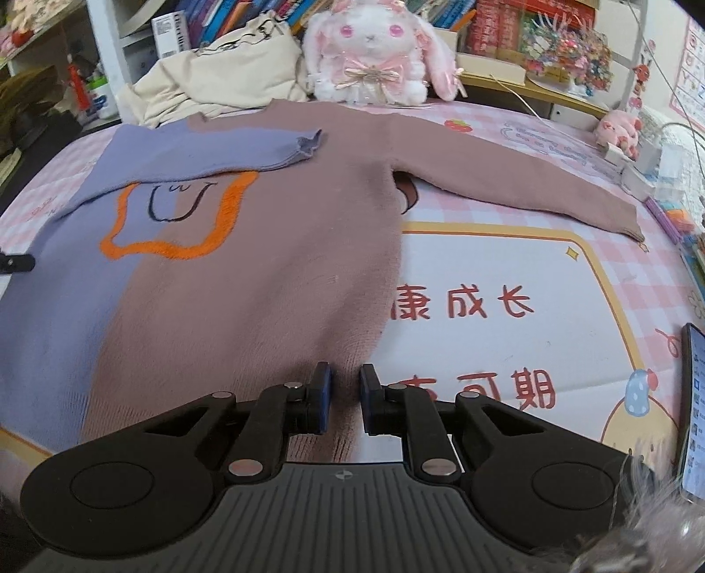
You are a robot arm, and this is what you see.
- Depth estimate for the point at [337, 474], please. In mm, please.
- It's 55 mm away.
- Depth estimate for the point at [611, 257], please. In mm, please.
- It's 228 mm away.
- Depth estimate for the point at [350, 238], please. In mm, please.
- It's 227 mm away.
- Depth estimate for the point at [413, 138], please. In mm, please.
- It's 320 mm away.
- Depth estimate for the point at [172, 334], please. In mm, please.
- It's 184 mm away.
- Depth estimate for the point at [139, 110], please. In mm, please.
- It's 409 mm away.
